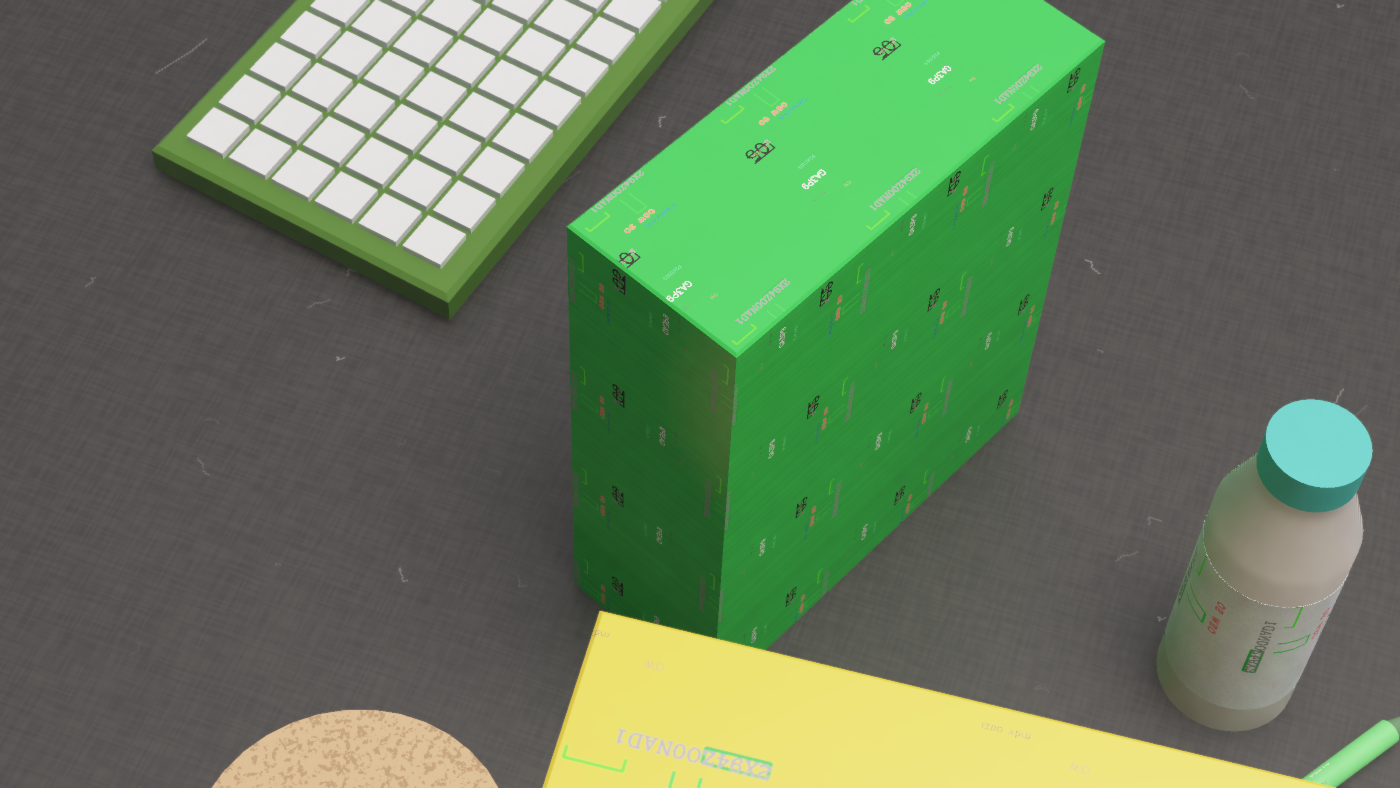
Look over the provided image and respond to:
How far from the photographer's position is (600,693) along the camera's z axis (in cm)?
45.2

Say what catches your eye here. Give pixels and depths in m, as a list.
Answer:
- box (816,307): 0.678 m

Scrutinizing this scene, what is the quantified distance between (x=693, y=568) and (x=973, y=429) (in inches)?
5.43

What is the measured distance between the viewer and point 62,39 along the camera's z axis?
967 mm

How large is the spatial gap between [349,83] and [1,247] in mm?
139

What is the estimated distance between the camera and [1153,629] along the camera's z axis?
0.832 meters

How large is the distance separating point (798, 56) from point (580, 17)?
0.841 ft

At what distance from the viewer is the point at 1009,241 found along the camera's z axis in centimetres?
76.5

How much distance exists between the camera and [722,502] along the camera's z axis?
0.716 meters

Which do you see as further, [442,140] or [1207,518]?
[442,140]

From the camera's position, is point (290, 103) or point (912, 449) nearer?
point (912, 449)

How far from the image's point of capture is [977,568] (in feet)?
2.768

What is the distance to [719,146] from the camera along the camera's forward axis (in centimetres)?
69.7

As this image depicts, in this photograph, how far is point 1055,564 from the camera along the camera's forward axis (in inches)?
33.29

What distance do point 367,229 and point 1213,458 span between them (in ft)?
1.007

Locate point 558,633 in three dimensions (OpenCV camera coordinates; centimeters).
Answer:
(-4.6, 7.8, 82.5)

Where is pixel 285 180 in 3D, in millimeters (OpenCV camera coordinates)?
(-149, -77, 908)

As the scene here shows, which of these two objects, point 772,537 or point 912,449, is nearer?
point 772,537
